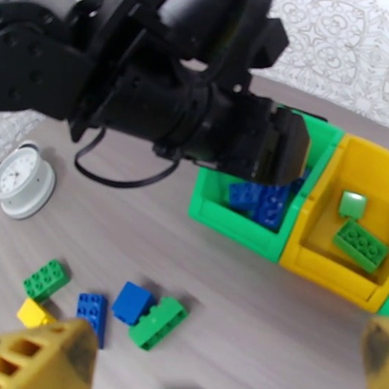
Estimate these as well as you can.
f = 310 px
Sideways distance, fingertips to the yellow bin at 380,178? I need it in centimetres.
right 19.4cm
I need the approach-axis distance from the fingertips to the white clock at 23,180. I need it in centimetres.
29.1cm
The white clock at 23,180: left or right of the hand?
left
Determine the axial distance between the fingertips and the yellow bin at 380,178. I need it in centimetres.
27.3cm
